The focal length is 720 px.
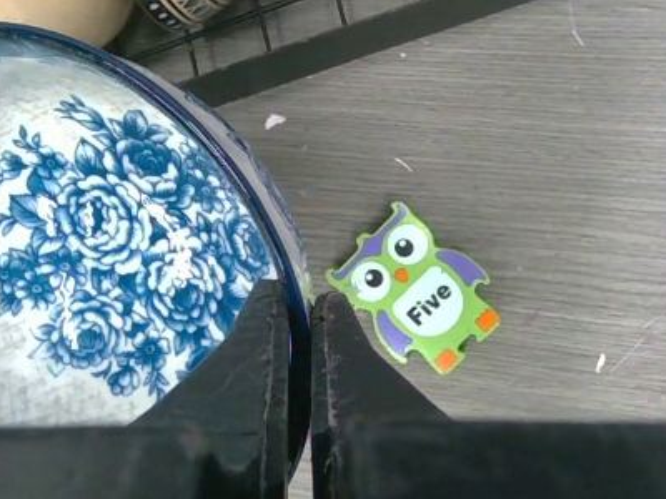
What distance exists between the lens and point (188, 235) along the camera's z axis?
0.178 metres

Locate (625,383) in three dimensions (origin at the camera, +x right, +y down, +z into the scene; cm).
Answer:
(12.8, 5.9, 32.0)

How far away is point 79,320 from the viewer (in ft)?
0.631

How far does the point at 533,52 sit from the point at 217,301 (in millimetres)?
210

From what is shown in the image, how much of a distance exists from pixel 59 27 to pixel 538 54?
0.669 ft

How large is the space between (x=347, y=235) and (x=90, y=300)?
0.541ft

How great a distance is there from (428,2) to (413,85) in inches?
2.70

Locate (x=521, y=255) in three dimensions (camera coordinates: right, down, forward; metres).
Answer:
(0.085, 0.002, 0.326)

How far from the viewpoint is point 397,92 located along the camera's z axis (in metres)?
0.332

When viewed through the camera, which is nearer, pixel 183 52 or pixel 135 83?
pixel 135 83

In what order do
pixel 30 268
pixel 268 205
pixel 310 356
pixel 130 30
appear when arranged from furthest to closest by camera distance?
pixel 130 30, pixel 30 268, pixel 268 205, pixel 310 356

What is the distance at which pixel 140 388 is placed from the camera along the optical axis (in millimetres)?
190

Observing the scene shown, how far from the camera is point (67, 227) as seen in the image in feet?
0.603

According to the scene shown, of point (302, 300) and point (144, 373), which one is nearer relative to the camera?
point (302, 300)

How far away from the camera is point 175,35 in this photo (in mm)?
342

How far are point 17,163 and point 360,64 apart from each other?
0.197 metres

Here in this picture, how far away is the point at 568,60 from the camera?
1.046ft

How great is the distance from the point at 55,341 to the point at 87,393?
16 mm

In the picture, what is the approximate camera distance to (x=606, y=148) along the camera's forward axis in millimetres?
318

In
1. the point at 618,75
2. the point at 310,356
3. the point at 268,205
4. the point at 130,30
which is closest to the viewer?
the point at 310,356

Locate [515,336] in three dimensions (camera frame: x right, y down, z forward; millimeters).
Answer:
(82, 39, 327)

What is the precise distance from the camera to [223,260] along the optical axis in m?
0.176

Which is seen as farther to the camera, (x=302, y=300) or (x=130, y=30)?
(x=130, y=30)
